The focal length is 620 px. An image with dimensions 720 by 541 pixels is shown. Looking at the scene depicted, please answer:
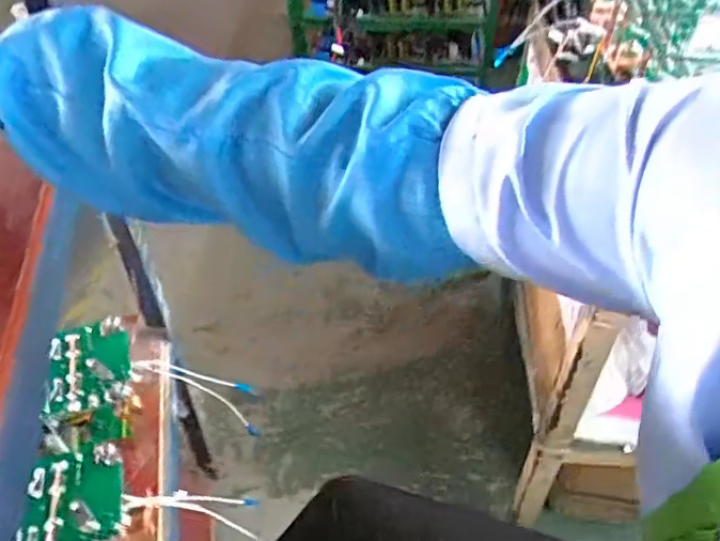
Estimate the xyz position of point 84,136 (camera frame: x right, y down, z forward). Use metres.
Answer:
(-0.162, -0.079, 0.367)

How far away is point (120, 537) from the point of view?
0.55 metres

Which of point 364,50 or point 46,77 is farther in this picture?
point 364,50

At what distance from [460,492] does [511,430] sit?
0.17m

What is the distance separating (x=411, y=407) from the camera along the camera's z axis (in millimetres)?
1366

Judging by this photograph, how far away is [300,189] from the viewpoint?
0.33 m

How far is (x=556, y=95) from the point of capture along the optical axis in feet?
0.95

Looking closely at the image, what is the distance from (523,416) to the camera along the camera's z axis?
134.0 cm

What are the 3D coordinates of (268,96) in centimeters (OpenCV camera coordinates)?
(-4.8, -9.1, 32.7)

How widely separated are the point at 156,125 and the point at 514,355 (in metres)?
1.12

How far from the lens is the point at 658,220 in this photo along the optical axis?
9.68 inches

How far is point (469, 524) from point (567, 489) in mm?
591

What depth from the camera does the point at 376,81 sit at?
0.32 meters

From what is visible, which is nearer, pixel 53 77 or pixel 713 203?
pixel 713 203

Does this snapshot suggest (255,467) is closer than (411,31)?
Yes

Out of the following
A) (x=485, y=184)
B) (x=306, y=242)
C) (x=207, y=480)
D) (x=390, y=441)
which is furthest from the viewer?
(x=390, y=441)

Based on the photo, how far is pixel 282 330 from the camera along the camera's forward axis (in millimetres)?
1669

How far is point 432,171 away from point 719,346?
0.471 feet

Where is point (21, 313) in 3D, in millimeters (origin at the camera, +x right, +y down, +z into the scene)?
(-199, 25, 367)

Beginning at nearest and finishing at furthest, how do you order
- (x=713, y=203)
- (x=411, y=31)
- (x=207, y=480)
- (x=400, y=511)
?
(x=713, y=203) → (x=400, y=511) → (x=207, y=480) → (x=411, y=31)

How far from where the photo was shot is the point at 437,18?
5.415 ft

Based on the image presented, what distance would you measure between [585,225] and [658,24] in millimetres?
678

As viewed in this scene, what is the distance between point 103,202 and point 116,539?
322 mm
